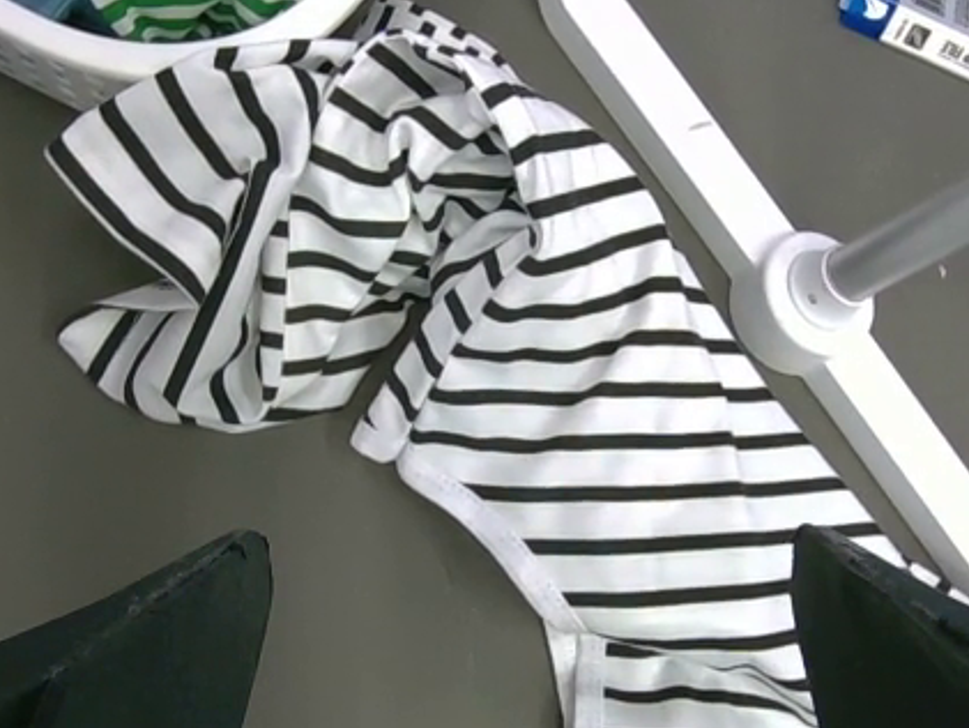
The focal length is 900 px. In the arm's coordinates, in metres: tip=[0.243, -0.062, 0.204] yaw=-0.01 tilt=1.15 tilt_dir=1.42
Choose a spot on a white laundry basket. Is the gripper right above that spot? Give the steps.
White laundry basket: at (77, 65)
Spot straight below the gripper: (373, 613)
Offset right in the image ~ -0.102 m
Offset up in the image ~ 0.144 m
Image right, in the arm's axes = (cos(yaw), sin(yaw)) = (cos(-0.01), sin(-0.01)) = (1.000, -0.010)
Image up, in the arm's axes = (-sin(yaw), cos(yaw)) = (0.010, 1.000)
Move = offset right * image right + offset up * image up = -0.102 * (1.000, -0.010) + 0.144 * (0.010, 1.000) = (-0.101, 0.145) m
Target = tip + move = (0.243, -0.062) + (-0.101, 0.145) = (0.142, 0.083) m
Distance to move = sqrt((-0.101)**2 + 0.145**2) = 0.177 m
Lined up (within 0.02 m)? 0.177 >= 0.02, so no
